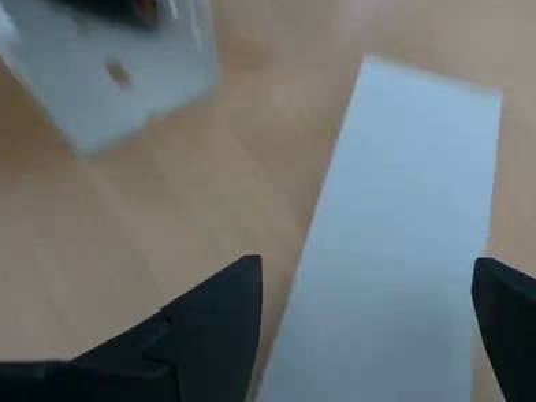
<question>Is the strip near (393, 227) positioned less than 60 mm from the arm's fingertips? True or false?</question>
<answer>true</answer>
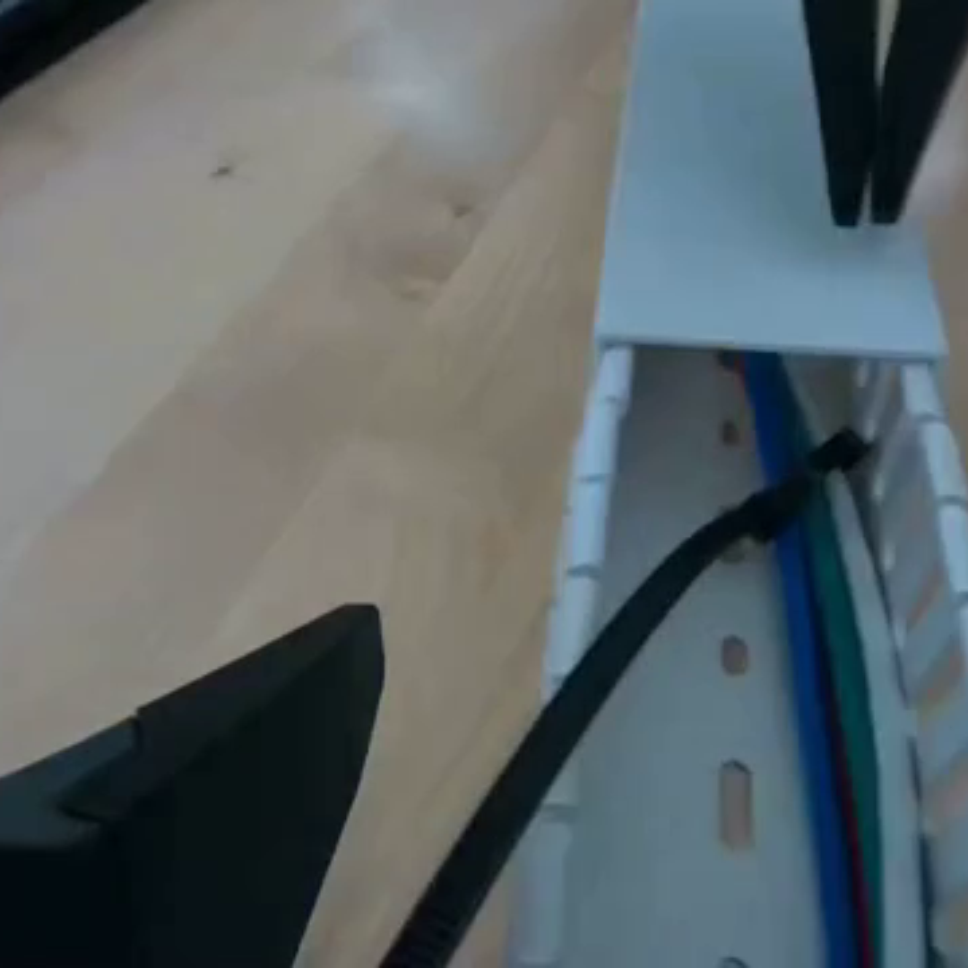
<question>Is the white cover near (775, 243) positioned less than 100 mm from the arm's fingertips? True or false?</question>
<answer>true</answer>
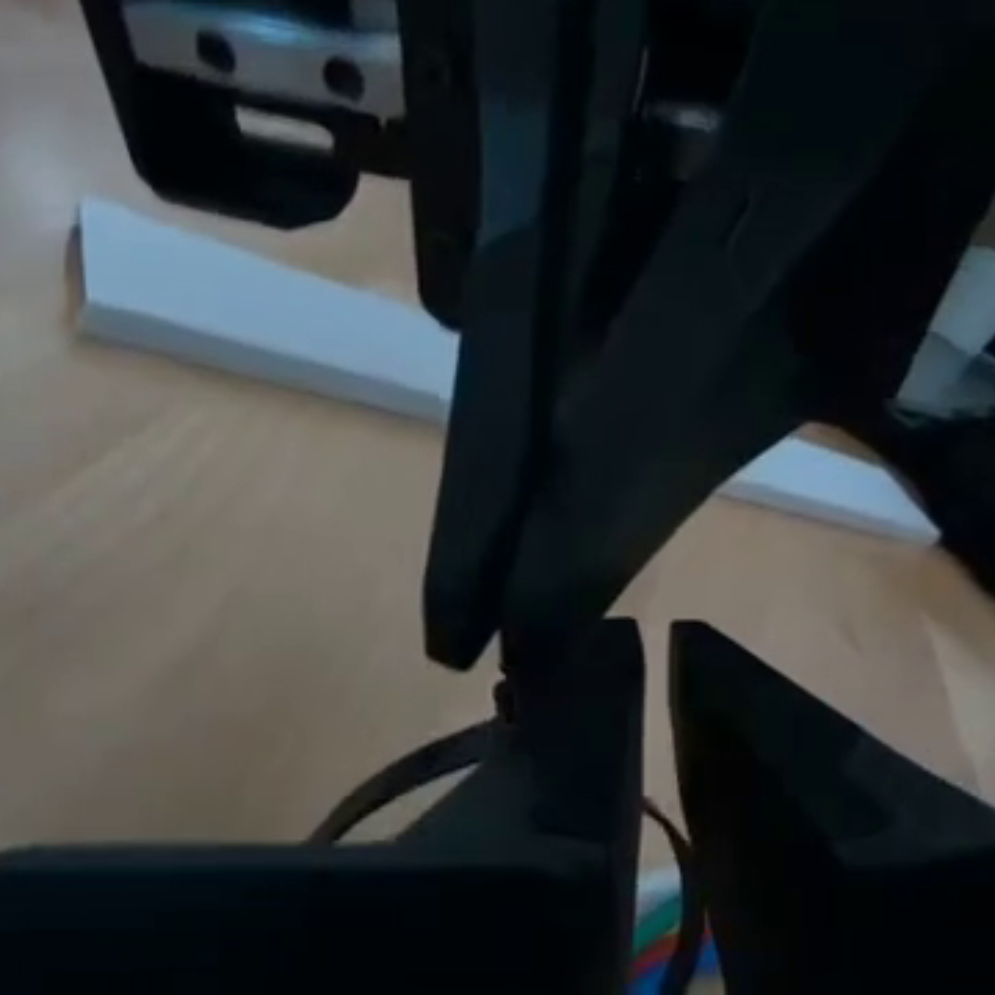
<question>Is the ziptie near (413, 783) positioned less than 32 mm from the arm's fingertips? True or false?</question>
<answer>false</answer>
